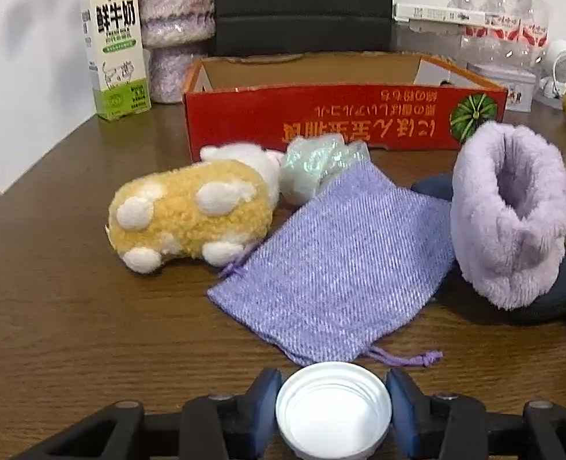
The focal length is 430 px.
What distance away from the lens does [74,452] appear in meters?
0.076

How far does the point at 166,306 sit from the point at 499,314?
0.605 ft

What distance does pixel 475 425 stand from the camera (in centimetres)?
7.9

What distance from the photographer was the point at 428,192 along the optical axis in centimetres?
27.7

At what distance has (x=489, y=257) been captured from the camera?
170 mm

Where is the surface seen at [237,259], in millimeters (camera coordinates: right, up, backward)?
(-26, -16, -242)

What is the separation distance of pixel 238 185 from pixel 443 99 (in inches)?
10.26

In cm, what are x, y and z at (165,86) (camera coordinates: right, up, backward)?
(-18.5, 22.2, -62.5)

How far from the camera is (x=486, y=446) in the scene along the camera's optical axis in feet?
0.228

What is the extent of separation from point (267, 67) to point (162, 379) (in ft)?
1.590

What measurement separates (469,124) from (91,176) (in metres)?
0.391

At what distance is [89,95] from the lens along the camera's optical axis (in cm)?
73.7

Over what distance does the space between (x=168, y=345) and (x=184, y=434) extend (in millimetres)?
132

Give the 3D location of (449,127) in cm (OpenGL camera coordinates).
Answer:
(16.7, 10.8, -41.0)

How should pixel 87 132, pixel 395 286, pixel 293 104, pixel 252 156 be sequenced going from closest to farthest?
pixel 395 286 → pixel 252 156 → pixel 293 104 → pixel 87 132

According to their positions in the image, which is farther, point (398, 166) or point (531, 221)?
point (398, 166)

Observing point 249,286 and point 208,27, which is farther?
point 208,27

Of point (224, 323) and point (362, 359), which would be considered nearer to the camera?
point (362, 359)

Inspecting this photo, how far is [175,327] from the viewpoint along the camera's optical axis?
21.9cm

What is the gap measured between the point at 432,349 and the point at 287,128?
0.850ft

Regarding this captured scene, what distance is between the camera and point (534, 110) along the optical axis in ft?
2.003

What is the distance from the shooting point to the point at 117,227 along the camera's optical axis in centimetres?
24.3

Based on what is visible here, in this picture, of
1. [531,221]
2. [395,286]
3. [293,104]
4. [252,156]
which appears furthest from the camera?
[293,104]
